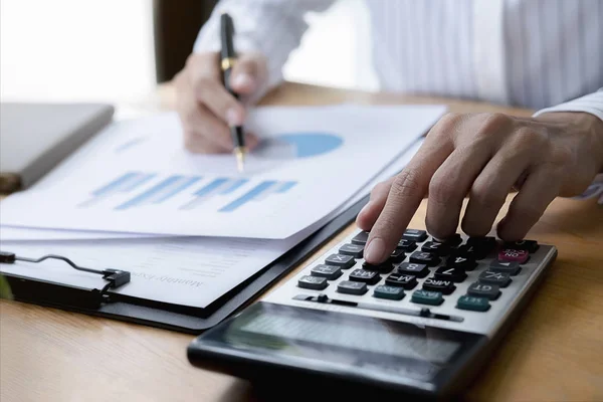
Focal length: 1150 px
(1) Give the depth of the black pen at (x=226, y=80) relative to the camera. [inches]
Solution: approximately 36.6in
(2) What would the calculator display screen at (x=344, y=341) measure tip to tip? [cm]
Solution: approximately 11.3cm
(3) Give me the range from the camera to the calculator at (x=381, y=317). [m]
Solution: approximately 0.539m
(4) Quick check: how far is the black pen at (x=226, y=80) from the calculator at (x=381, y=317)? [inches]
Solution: approximately 16.9in
